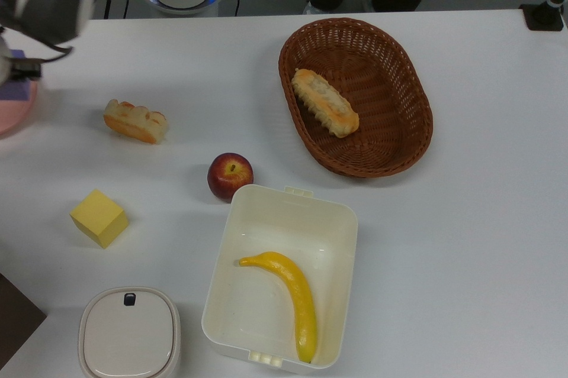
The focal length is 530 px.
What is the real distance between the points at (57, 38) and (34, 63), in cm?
20.3
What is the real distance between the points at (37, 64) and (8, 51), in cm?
10.3
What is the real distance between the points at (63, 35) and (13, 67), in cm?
18.5
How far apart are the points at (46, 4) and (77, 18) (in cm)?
3.6
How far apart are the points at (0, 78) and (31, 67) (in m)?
0.104
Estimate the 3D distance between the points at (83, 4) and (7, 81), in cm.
22.0
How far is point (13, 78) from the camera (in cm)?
78.6
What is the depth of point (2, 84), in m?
0.728
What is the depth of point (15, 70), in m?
0.746
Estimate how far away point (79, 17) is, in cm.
58.0
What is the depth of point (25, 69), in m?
0.765
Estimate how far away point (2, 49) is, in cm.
63.7
